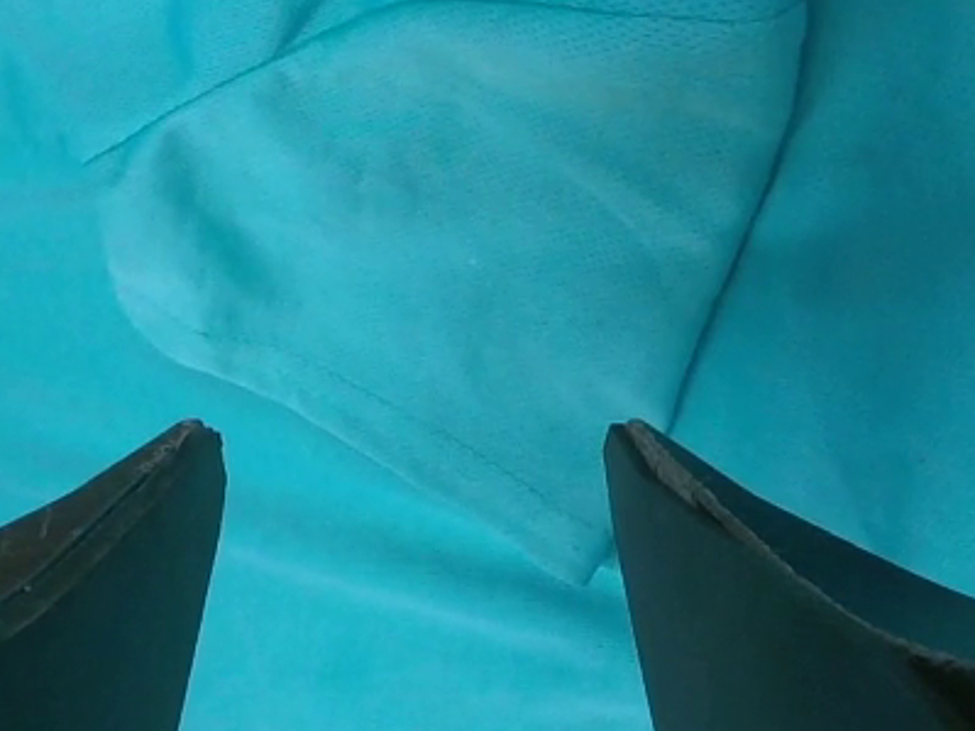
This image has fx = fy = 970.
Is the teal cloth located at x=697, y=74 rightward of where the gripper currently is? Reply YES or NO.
YES.

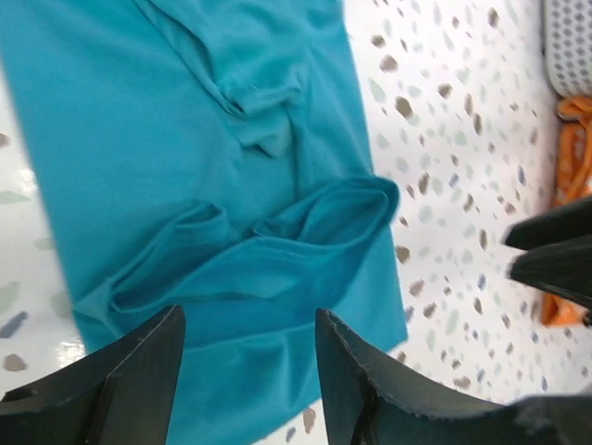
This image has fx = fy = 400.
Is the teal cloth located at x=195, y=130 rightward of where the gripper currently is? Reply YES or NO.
NO.

